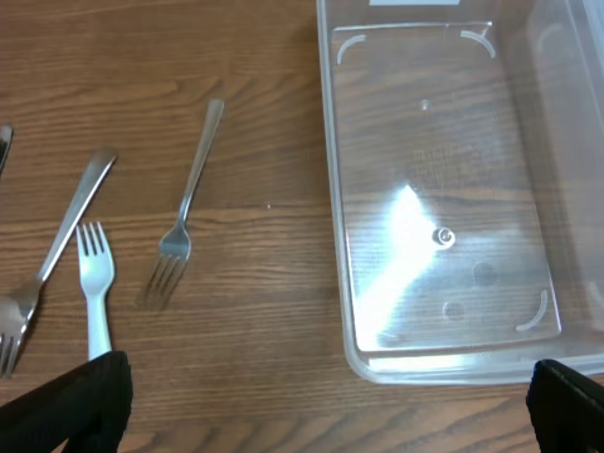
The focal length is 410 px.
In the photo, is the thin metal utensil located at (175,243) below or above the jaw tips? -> above
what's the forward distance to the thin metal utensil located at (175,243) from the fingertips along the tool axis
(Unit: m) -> 0.209 m
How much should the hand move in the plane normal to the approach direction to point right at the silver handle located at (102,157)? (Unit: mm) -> left: 189 mm / down: 24 mm
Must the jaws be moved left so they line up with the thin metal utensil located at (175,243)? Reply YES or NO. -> YES
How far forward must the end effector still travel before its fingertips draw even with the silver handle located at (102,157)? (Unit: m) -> 0.255 m
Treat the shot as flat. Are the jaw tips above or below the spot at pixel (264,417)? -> above
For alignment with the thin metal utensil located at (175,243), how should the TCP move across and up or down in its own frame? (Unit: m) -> left: 0.121 m / down: 0.079 m
